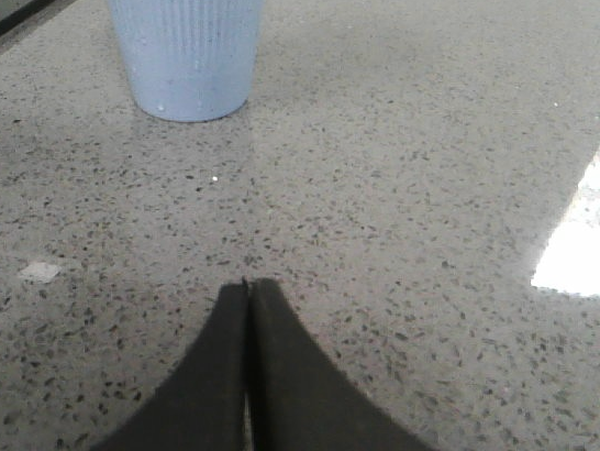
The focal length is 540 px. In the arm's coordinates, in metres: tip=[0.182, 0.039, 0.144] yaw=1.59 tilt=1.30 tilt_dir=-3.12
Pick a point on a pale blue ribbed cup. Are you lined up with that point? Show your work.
Pale blue ribbed cup: pixel (184, 18)
Where the gripper would land if lowered vertically: (256, 408)
Gap right in the image ≈ -0.025 m
Gap up in the image ≈ 0.129 m
Image right, in the arm's axes = (cos(yaw), sin(yaw)) = (cos(1.59), sin(1.59)) = (-0.019, 1.000)
Image up, in the arm's axes = (-sin(yaw), cos(yaw)) = (-1.000, -0.019)
Move = gap right × image right + gap up × image up = -0.025 × (-0.019, 1.000) + 0.129 × (-1.000, -0.019) = (-0.129, -0.027) m
Target = tip + move = (0.182, 0.039) + (-0.129, -0.027) = (0.053, 0.012) m
Length of the move = √((-0.129)² + (-0.027)²) = 0.132 m
Lined up (within 0.02 m)? 0.132 ≥ 0.02, so no
